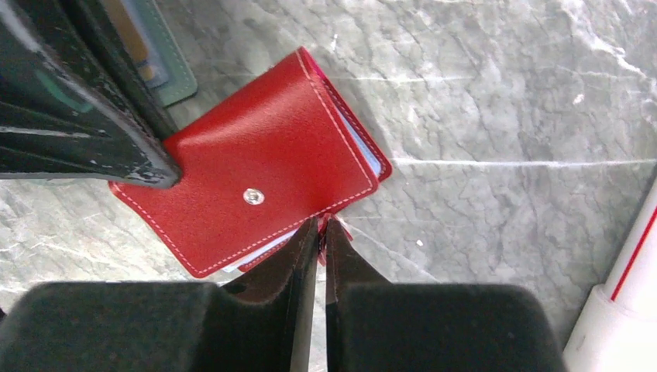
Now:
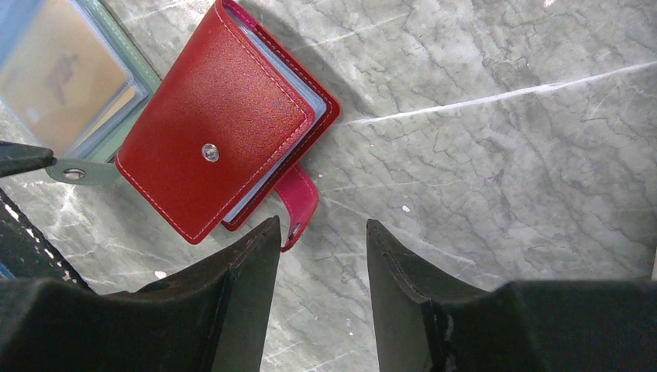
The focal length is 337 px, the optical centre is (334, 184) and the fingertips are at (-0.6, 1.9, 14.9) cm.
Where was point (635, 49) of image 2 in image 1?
[617, 150]
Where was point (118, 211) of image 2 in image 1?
[71, 205]
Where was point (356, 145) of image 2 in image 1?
[392, 180]
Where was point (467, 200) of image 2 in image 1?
[472, 241]
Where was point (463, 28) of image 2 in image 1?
[513, 102]
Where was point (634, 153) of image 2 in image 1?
[594, 222]
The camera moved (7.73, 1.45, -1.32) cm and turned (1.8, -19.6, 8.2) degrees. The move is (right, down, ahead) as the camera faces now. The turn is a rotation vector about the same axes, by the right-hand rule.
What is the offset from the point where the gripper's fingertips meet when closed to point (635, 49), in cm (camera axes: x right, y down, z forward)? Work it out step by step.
Same point in image 1: (617, 150)
Lens distortion: small
With the camera's turn undone = (617, 150) rotated by (-1.8, 19.6, -8.2) degrees = (891, 75)
Shift in x = 891 − 635 = 256 px
Pixels from centre = 891 − 334 = 557 px
Depth = (focal length × move right − pixels from centre × move ahead) ÷ shift = (337 × 7.73 − 557 × (-1.32)) ÷ 256 = (2605.01 − (-735.24)) ÷ 256 = 3340.25 ÷ 256 = 13.0 cm
Right of the camera ≈ 11.8 cm
Down from the camera ≈ -5.3 cm
From the fingertips = (right, down, depth) − fingertips = (11.8, -5.3, 13.0) − (-0.6, 1.9, 14.9) = (12.4, -7.2, -1.9) cm
Between the fingers? no
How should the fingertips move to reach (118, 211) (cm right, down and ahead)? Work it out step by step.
Same point in image 1: (71, 205)
Lens distortion: small
With the camera's turn undone = (71, 205) rotated by (-1.8, 19.6, -8.2) degrees = (226, 235)
Shift in x = 226 − 118 = 108 px
Pixels from centre = 226 − 334 = -108 px
Depth = (focal length × move right − pixels from centre × move ahead) ÷ shift = (337 × 7.73 − (-108) × (-1.32)) ÷ 108 = (2605.01 − 142.56) ÷ 108 = 2462.45 ÷ 108 = 22.8 cm
Right of the camera = (x − centre x) × depth ÷ focal length = (118 − 334) × 22.8 ÷ 337 = -14.6 cm
Down from the camera = (y − centre y) × depth ÷ focal length = (211 − 184) × 22.8 ÷ 337 = 1.8 cm
From the fingertips = (right, down, depth) − fingertips = (-14.6, 1.8, 22.8) − (-0.6, 1.9, 14.9) = (-14.0, -0.1, 7.9) cm
Between the fingers? no
